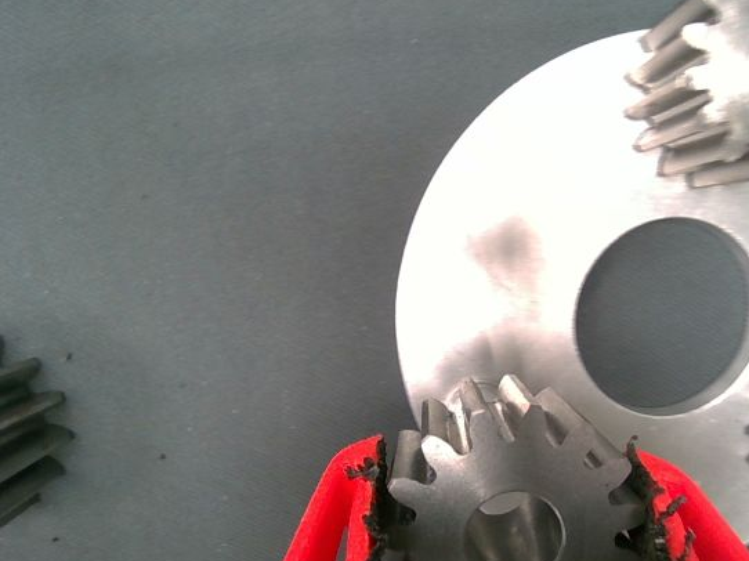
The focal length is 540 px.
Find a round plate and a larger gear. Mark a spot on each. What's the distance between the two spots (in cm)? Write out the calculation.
Round plate: at (545, 181), depth ≈ 13.5 cm
Larger gear: at (512, 484), depth ≈ 8.1 cm
Gap across the image ≈ 6.3 cm
Depth gap = 13.5 − 8.1 = 5.4 cm
Distance = √(gap across the image² + depth gap²) = √(6.3² + 5.4²) = 8.3 cm
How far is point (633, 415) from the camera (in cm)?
14.8
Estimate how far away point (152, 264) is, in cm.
13.6
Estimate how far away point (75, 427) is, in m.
0.142
